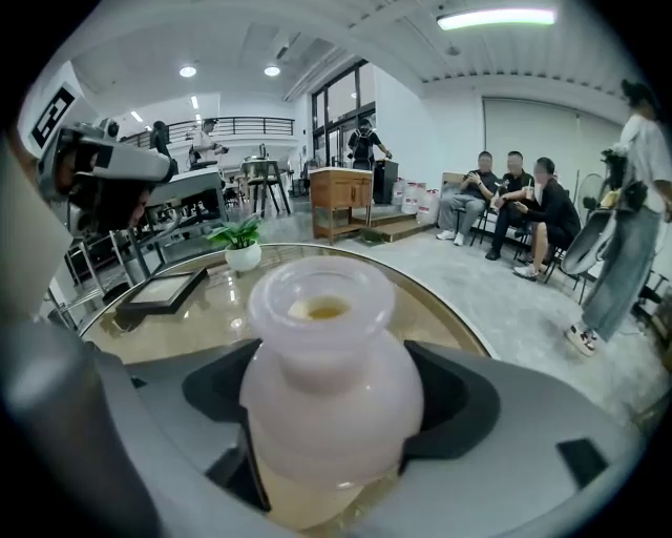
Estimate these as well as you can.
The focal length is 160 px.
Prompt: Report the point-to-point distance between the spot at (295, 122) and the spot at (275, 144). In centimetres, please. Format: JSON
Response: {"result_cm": 134}

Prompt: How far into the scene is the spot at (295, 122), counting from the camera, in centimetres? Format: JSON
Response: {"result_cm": 534}

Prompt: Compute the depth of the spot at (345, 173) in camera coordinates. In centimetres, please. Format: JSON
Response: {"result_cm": 137}

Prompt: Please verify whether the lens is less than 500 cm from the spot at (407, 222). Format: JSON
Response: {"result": true}

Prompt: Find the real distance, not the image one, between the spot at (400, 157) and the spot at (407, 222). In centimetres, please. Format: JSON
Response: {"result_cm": 190}

